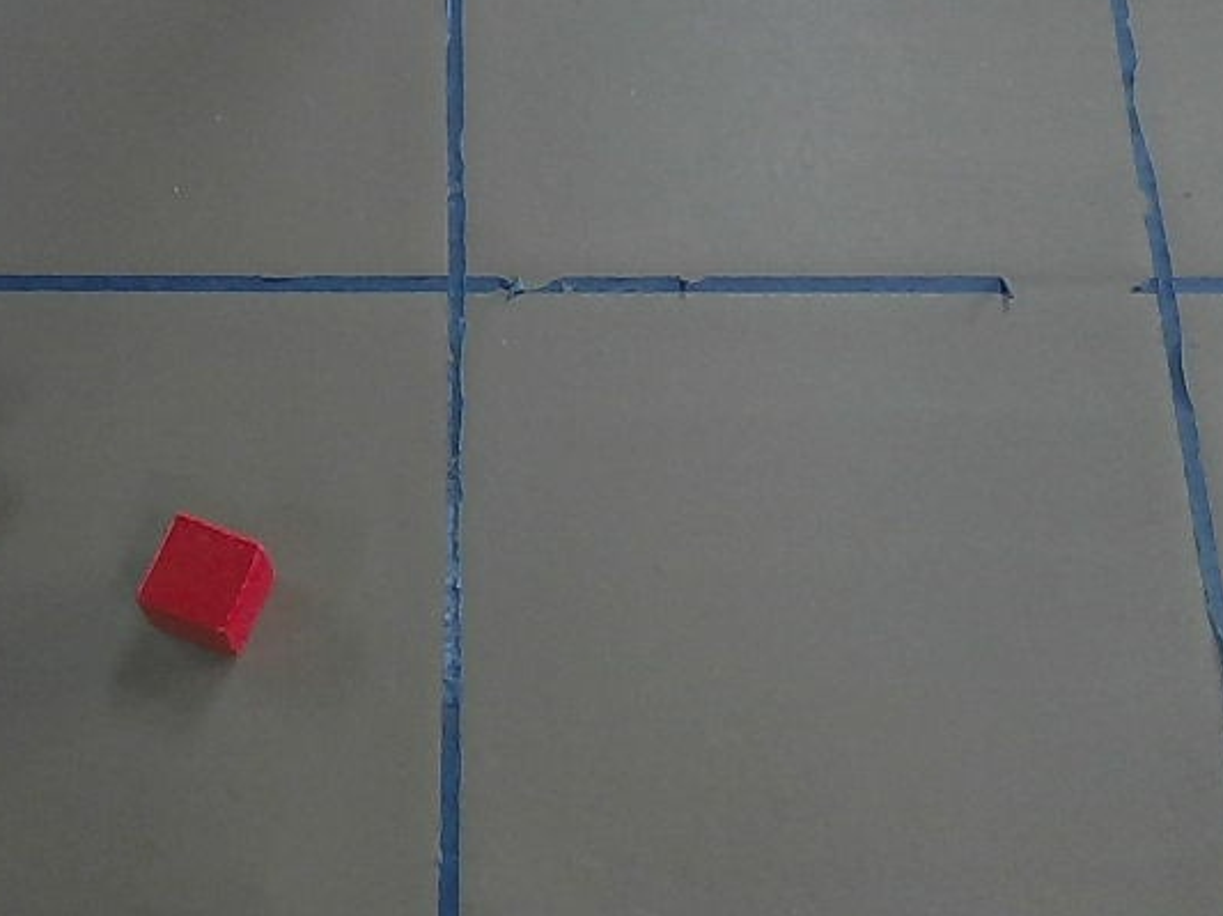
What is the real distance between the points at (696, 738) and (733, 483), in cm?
13.9
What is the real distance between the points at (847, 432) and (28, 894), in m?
0.482
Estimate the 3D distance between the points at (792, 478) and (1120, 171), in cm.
28.0
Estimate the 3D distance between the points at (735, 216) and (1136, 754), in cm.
35.8
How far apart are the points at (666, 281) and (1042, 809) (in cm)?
34.2
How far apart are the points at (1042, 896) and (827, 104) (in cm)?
45.7
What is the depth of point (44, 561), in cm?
83.9
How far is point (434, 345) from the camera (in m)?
0.885
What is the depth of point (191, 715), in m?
0.813
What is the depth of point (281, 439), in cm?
86.3
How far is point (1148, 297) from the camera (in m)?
0.898
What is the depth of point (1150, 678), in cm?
82.0
